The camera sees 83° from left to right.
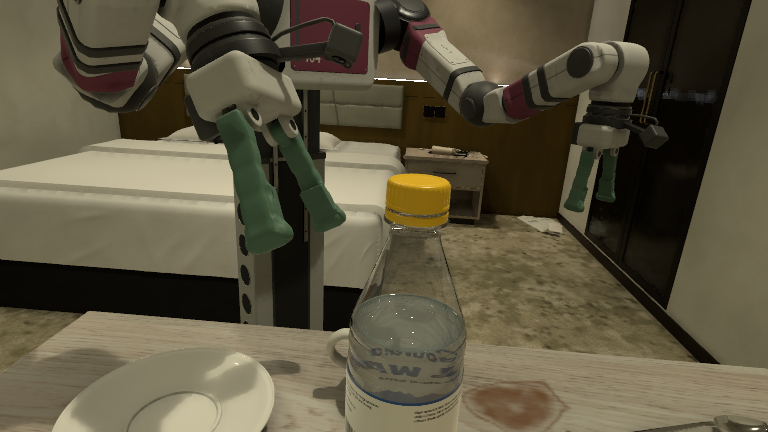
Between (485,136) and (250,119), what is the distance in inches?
134.81

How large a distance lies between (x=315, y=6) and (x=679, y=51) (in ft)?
6.95

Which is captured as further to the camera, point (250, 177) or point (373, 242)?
point (373, 242)

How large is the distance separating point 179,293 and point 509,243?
2.13 metres

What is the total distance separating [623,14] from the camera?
9.052 ft

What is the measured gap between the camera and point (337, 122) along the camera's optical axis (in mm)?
3572

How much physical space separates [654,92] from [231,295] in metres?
2.36

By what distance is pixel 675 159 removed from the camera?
211.8cm

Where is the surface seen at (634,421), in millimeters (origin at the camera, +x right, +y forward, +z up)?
(209, 366, -172)

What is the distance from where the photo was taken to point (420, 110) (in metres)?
3.52

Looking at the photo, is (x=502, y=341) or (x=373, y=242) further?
(x=502, y=341)

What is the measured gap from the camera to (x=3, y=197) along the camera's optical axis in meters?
1.78

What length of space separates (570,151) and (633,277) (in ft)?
4.58

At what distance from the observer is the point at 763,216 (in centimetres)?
156.4

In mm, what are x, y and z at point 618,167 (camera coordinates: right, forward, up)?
(1440, 2692, 298)

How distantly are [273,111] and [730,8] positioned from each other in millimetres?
2256

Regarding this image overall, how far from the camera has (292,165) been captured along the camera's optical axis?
1.230ft

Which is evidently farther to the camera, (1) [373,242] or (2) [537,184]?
(2) [537,184]

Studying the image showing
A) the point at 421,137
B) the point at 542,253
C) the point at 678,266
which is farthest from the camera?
the point at 421,137

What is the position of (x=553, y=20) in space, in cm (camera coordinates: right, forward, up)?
(127.3, 329.4, 146.8)

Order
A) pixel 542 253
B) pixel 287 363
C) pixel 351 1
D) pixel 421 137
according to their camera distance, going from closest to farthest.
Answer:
pixel 287 363 → pixel 351 1 → pixel 542 253 → pixel 421 137

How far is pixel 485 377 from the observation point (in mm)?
411

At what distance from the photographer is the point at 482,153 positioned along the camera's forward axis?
11.765ft
